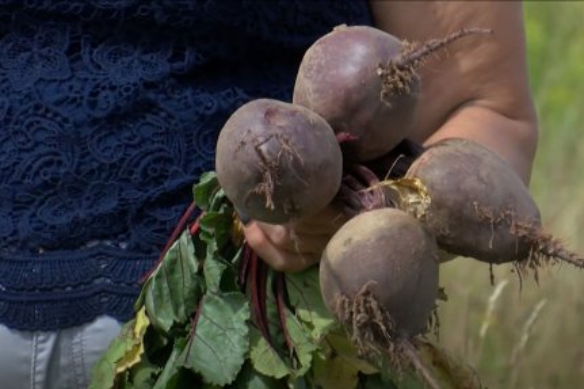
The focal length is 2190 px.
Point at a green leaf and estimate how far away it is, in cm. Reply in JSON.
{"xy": [174, 285], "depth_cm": 159.1}
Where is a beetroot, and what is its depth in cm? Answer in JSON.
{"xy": [488, 210], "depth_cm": 146.9}
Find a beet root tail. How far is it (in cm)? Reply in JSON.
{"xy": [575, 259], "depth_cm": 148.2}
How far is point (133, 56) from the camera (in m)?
1.705
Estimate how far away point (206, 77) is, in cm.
172.3
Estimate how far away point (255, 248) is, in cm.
156.3
